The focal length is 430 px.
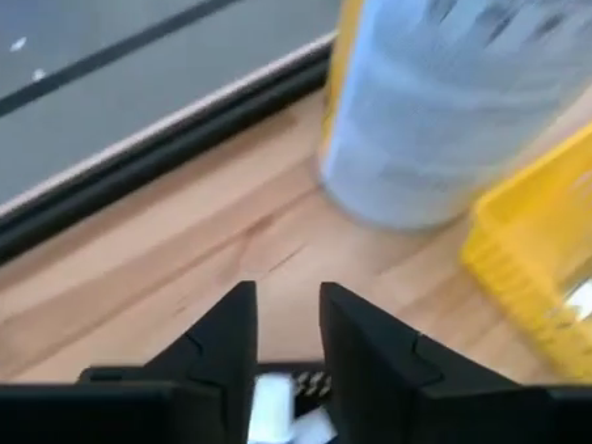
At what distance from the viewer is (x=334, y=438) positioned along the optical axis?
0.20 metres

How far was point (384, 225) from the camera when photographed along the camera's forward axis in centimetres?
26.6

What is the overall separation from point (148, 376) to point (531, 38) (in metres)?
0.14

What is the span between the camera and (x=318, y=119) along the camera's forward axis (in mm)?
298

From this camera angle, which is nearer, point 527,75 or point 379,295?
point 527,75

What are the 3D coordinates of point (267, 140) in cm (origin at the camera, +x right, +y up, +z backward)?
(-2.0, 5.5, -28.9)

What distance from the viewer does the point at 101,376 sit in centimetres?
17.3

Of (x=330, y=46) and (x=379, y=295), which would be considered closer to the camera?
(x=379, y=295)

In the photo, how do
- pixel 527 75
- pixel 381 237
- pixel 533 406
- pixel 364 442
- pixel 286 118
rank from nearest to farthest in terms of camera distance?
pixel 533 406 < pixel 364 442 < pixel 527 75 < pixel 381 237 < pixel 286 118

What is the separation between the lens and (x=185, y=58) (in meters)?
1.38

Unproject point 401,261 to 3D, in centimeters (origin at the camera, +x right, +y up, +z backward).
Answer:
(6.2, -2.4, -26.2)

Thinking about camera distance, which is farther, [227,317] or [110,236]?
[110,236]

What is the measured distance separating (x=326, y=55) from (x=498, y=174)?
0.492ft

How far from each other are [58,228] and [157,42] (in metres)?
1.34

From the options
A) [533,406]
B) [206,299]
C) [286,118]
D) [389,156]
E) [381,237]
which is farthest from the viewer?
[286,118]

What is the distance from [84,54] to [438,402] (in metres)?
1.60

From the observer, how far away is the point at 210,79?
1.35 meters

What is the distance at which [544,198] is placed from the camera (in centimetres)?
27.8

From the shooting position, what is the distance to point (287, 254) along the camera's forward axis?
10.19 inches

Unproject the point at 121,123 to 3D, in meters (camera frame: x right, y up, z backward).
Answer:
(-0.538, 0.302, -1.255)

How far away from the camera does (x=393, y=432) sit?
0.07 m

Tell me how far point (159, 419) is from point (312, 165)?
10.08 inches

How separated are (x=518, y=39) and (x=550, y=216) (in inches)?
6.89
